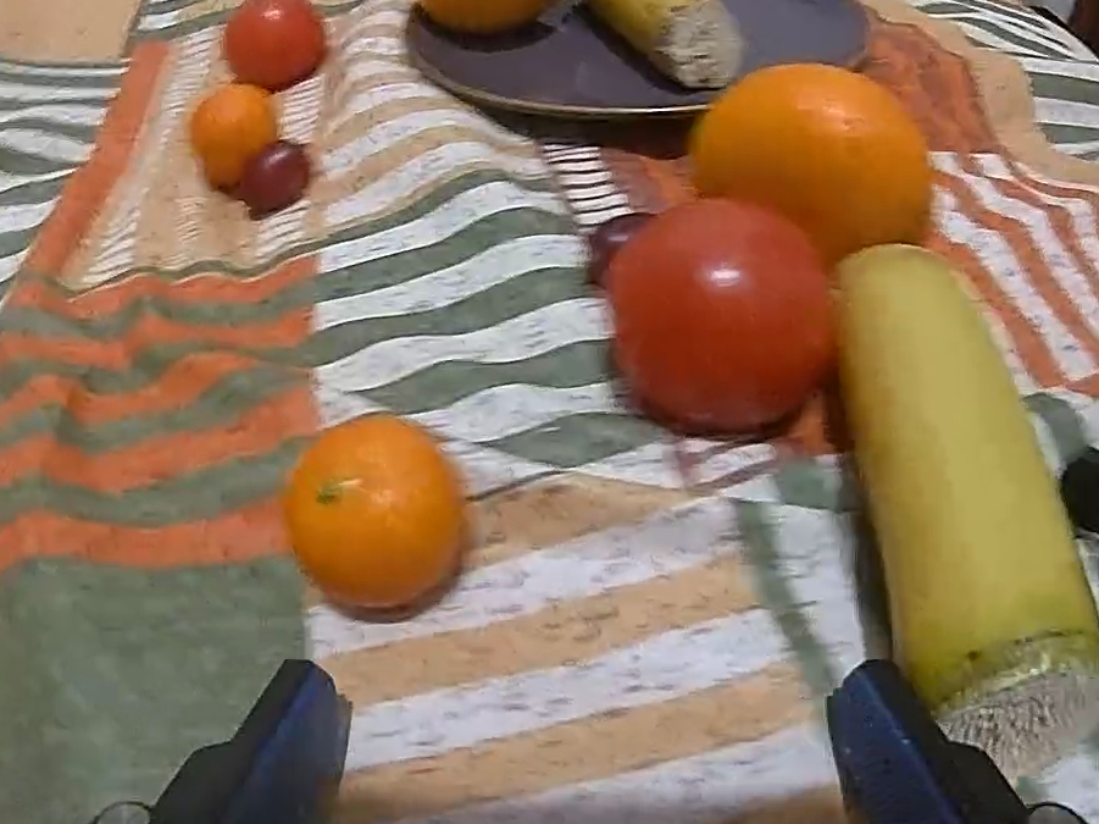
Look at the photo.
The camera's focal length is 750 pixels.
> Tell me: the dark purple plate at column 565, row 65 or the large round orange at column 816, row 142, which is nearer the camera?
The large round orange
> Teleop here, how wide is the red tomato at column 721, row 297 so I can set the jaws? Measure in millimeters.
45 millimeters
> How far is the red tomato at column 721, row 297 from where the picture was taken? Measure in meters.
0.137 meters
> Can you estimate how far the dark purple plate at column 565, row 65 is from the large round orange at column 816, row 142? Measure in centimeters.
15.4 centimeters
